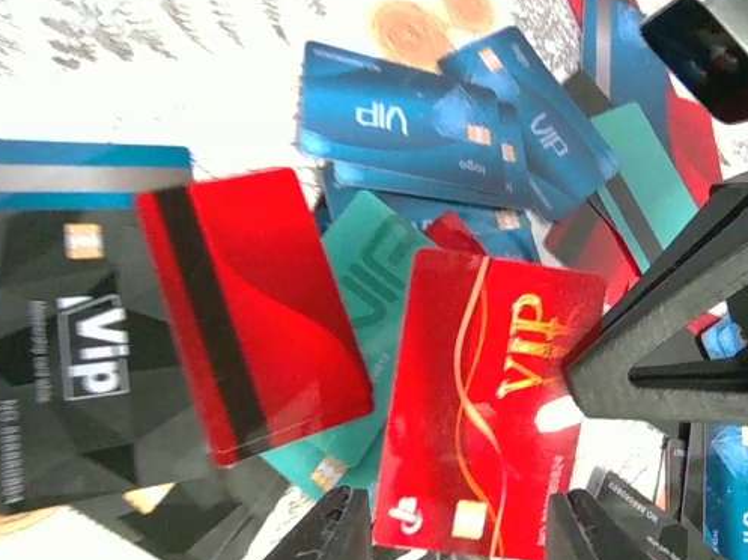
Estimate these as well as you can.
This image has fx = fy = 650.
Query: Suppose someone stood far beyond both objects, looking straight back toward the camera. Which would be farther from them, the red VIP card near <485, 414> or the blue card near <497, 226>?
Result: The red VIP card.
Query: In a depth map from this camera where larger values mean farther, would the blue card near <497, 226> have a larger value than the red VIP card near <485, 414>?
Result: Yes.
